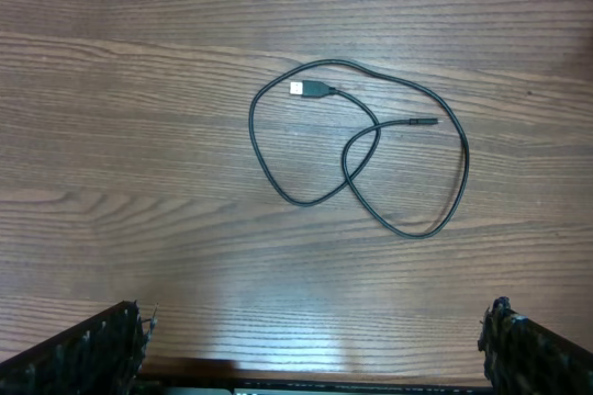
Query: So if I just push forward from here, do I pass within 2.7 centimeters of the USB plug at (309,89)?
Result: Yes
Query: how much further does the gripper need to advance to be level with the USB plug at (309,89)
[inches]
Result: 12.4 inches more.
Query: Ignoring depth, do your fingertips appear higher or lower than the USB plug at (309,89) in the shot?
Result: The fingertips are lower in the shot.
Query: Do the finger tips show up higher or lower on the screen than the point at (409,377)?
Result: The finger tips are higher in the image.
